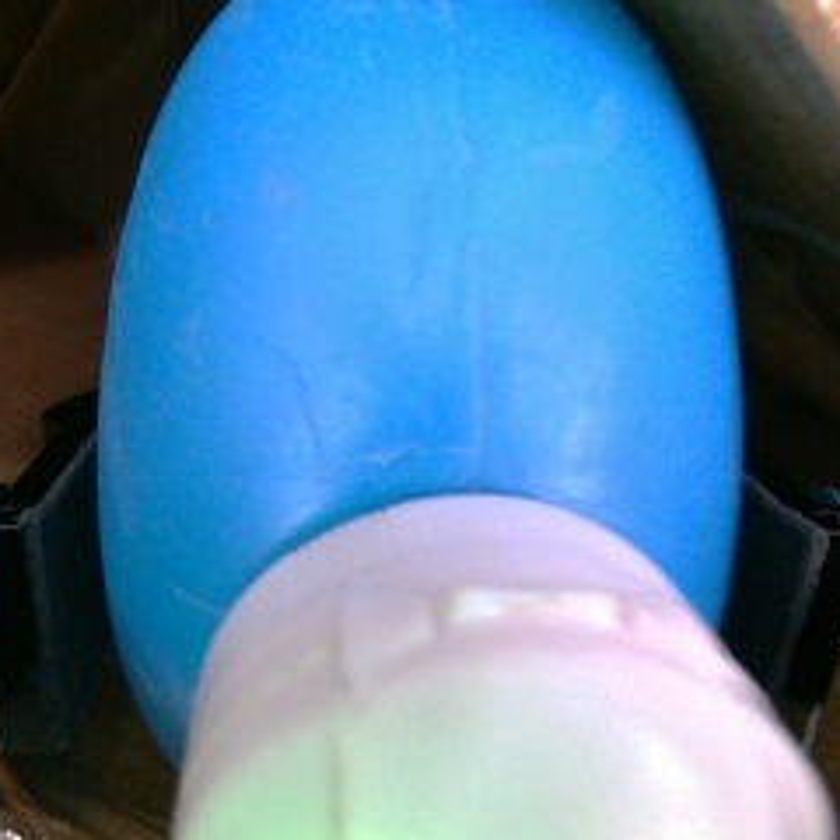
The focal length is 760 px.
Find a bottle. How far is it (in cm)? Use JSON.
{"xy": [421, 369], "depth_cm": 6.1}
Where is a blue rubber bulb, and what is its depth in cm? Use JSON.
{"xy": [421, 306], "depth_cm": 6.1}
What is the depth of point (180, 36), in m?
0.186
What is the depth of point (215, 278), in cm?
6.4
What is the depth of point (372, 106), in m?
0.062
